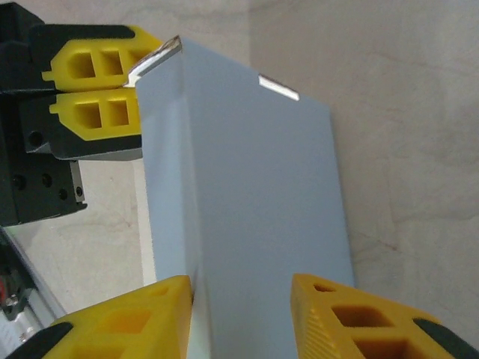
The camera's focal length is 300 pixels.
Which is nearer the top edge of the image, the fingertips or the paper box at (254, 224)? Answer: The paper box at (254, 224)
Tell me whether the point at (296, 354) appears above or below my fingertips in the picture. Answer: Below
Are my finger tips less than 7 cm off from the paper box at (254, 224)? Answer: Yes
